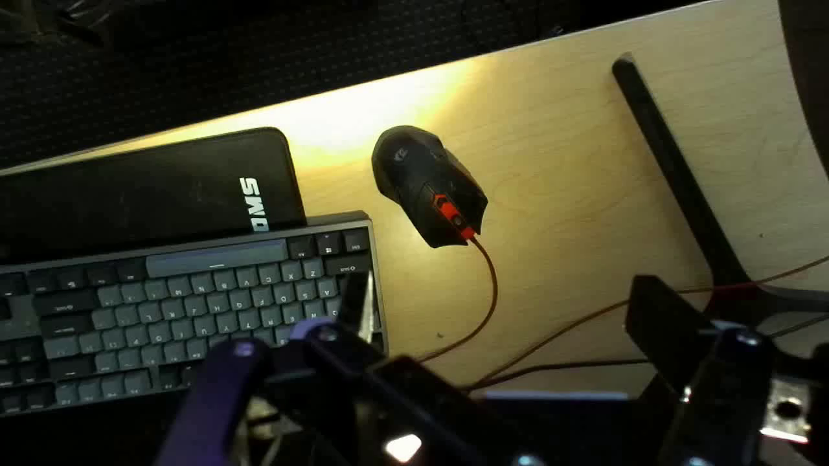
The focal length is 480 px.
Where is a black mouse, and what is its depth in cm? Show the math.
Pixel: (424, 180)
Edges: (381, 135), (473, 234)
Size in the image = √((473 - 381)² + (234 - 135)²) = 135 px
Real size ≈ 12.1 cm
Depth = focal length · real size / size in the image = 480 · 12.1 / 135 = 43.0 cm
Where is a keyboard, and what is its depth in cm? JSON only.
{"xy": [116, 319], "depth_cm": 39.5}
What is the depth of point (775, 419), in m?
0.11
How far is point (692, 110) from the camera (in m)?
0.45
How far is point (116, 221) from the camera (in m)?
0.41
